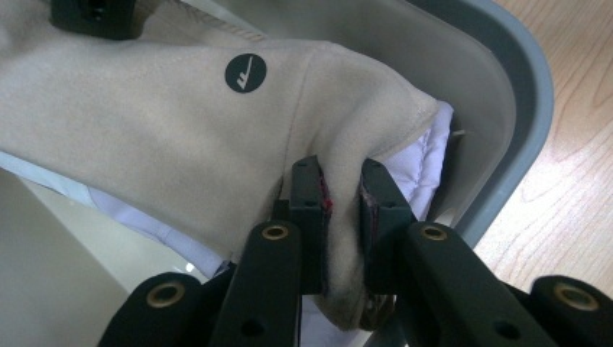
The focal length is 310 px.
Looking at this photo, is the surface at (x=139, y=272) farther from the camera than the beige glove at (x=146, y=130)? yes
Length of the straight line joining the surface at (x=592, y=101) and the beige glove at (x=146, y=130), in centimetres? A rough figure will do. about 22 cm
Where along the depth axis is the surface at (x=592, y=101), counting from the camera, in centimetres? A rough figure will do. about 17 cm
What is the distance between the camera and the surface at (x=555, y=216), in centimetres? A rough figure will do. about 16 cm
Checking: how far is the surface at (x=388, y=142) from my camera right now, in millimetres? about 101 mm
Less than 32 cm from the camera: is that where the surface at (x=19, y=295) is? yes
